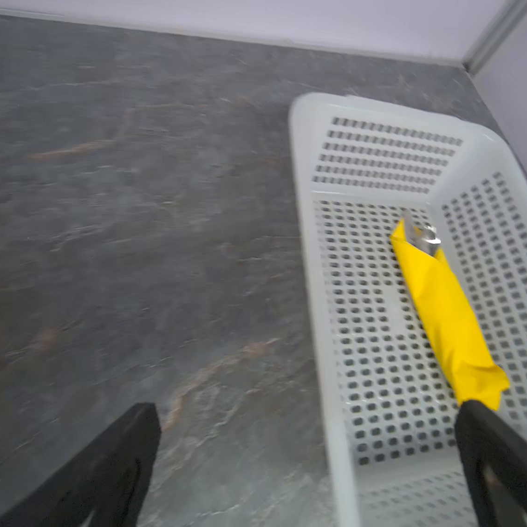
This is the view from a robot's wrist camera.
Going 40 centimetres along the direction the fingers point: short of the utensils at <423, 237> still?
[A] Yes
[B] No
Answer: B
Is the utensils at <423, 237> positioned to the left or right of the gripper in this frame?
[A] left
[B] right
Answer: B
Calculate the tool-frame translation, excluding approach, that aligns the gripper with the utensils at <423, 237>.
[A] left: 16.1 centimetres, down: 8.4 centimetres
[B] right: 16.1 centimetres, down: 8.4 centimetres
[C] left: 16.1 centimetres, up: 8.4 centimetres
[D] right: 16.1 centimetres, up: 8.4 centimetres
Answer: B
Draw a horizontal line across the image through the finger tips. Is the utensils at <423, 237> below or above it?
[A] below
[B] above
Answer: B
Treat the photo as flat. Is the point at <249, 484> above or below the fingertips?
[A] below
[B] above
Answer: A
